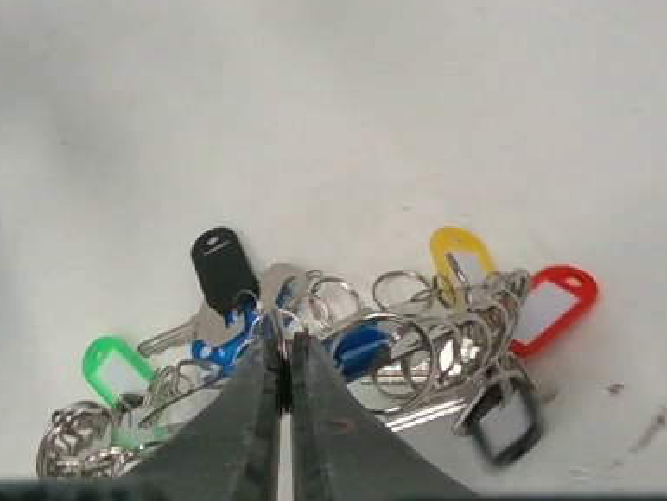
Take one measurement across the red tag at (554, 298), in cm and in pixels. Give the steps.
True size ≈ 3.3 cm
Edge pixels: (513, 335), (584, 272)
Size in pixels = √((584 − 513)² + (335 − 272)²) = 95 px
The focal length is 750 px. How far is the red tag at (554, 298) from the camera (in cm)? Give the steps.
Depth = focal length × true size / size in pixels = 750 × 3.3 / 95 = 26.1 cm
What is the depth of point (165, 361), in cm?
31.0
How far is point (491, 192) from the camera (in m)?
0.29
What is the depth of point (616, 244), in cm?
25.7
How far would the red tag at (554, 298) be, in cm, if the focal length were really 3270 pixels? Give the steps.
Depth = focal length × true size / size in pixels = 3270 × 3.3 / 95 = 113.6 cm
